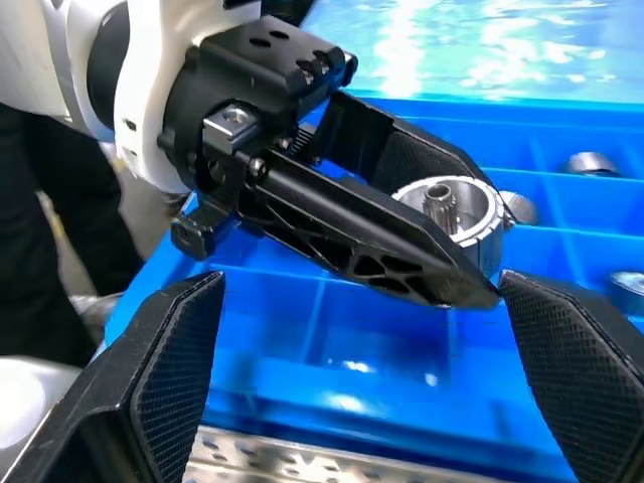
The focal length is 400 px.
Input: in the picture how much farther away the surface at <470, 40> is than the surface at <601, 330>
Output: 15.7 inches
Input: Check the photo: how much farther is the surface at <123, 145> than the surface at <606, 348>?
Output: 2.0 inches
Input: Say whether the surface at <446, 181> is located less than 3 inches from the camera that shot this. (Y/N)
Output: N
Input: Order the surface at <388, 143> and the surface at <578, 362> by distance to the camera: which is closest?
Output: the surface at <578, 362>
